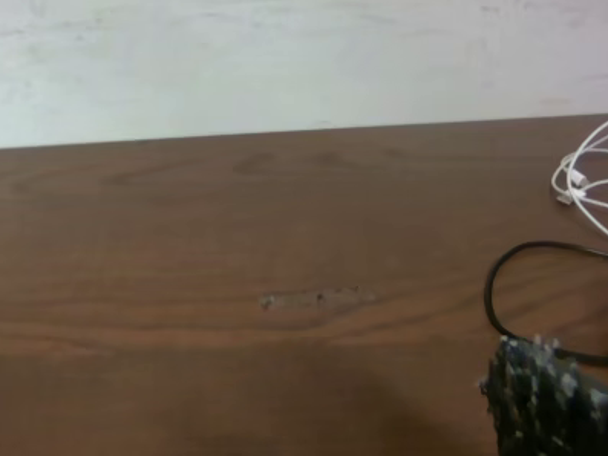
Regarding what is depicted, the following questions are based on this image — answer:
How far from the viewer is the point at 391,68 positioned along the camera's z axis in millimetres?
592

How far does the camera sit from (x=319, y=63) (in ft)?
1.890

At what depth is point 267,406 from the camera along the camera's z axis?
0.934 feet

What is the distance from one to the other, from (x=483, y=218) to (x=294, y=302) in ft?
0.637

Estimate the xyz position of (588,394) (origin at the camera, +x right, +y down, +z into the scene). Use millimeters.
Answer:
(41, 24, 80)

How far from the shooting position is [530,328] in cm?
34.3

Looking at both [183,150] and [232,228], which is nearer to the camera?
[232,228]

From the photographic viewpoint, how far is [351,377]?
1.000 feet

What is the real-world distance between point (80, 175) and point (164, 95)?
0.455 ft

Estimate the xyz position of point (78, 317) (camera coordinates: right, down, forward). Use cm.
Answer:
(-16.1, 6.4, 33.7)

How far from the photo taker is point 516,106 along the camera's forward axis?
639 millimetres

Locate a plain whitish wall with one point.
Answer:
(201, 37)

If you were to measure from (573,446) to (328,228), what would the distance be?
14.02 inches

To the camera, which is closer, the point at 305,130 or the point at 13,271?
the point at 13,271

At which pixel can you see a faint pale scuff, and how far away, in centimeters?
(317, 300), 35.9 centimeters

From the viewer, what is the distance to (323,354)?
1.046ft

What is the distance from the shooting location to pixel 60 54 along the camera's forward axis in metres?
0.528

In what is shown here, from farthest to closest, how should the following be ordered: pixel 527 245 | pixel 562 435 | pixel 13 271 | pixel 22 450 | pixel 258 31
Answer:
pixel 258 31 → pixel 527 245 → pixel 13 271 → pixel 22 450 → pixel 562 435

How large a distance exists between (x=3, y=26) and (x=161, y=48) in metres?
0.177
